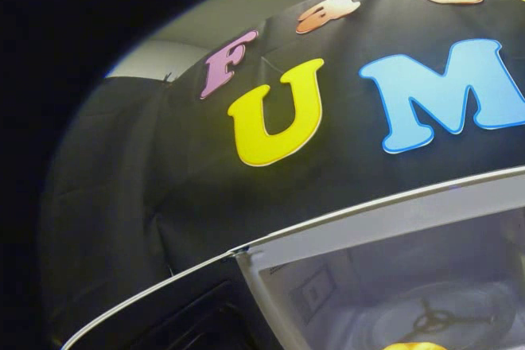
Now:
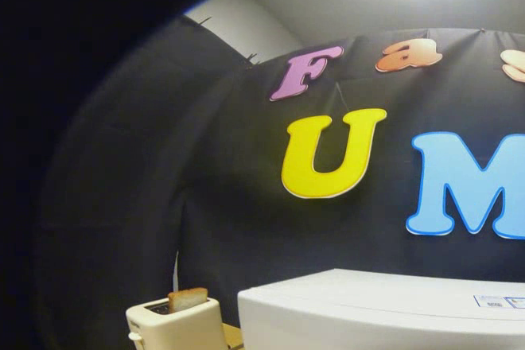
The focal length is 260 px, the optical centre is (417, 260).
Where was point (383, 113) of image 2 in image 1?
[320, 61]
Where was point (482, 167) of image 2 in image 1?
[440, 73]
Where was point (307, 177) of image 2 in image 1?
[265, 144]
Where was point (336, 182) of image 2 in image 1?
[296, 135]
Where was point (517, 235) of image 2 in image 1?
[503, 124]
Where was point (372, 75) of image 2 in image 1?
[295, 38]
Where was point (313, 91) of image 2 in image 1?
[241, 73]
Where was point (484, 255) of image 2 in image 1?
[476, 151]
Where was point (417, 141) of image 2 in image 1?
[364, 72]
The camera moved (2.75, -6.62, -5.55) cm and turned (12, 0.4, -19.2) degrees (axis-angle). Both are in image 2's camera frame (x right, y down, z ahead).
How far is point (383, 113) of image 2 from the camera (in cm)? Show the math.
Match in image 1: (320, 61)
Lens distortion: too large to triangulate
Depth ≈ 58.5 cm
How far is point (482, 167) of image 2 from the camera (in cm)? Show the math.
Match in image 1: (440, 73)
Lens distortion: too large to triangulate
Depth ≈ 54.5 cm
